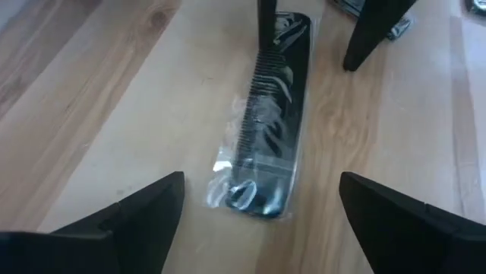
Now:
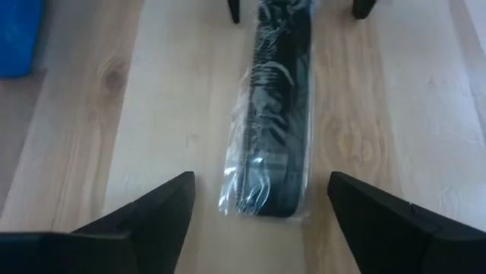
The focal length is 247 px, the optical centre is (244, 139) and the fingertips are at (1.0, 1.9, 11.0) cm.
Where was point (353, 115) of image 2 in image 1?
[348, 105]
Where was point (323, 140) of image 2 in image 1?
[317, 117]
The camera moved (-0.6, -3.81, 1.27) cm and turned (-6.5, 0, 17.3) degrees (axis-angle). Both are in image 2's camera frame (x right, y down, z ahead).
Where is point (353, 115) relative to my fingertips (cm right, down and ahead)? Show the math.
Match in image 1: (348, 105)
Lens distortion: small
Corrected for the turn = (348, 105) rotated by (6.5, 0, -17.3) degrees = (332, 46)
Shift in y = 46 - 115 = -69 px
Pixels from centre = 46 - 139 = -93 px
Depth = (focal length × move down - pixels from centre × move ahead) / shift = (247 × (-3.81) - (-93) × 1.27) / (-69) = (-941.07 - (-118.11)) / (-69) = -822.96 / (-69) = 11.9 cm
Right of the camera = (x - centre x) × depth / focal length = (353 - 244) × 11.9 / 247 = 5.3 cm
Down from the camera = (y - centre y) × depth / focal length = (115 - 139) × 11.9 / 247 = -1.2 cm
From the fingertips = (right, down, depth) - fingertips = (5.3, -1.2, 11.9) - (1.0, 1.9, 11.0) = (4.3, -3.1, 0.9) cm
Is that point where the fingertips would close? no
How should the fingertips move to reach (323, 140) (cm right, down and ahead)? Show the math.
Match in image 1: (317, 117)
Lens distortion: small
Corrected for the turn = (317, 117) rotated by (6.5, 0, -17.3) degrees = (304, 67)
Shift in y = 67 - 140 = -73 px
Pixels from centre = 67 - 139 = -72 px
Depth = (focal length × move down - pixels from centre × move ahead) / shift = (247 × (-3.81) - (-72) × 1.27) / (-73) = (-941.07 - (-91.44)) / (-73) = -849.63 / (-73) = 11.6 cm
Right of the camera = (x - centre x) × depth / focal length = (323 - 244) × 11.6 / 247 = 3.7 cm
Down from the camera = (y - centre y) × depth / focal length = (140 - 139) × 11.6 / 247 = 0.0 cm
From the fingertips = (right, down, depth) - fingertips = (3.7, 0.0, 11.6) - (1.0, 1.9, 11.0) = (2.7, -1.9, 0.6) cm
Is that point where the fingertips would close? maybe
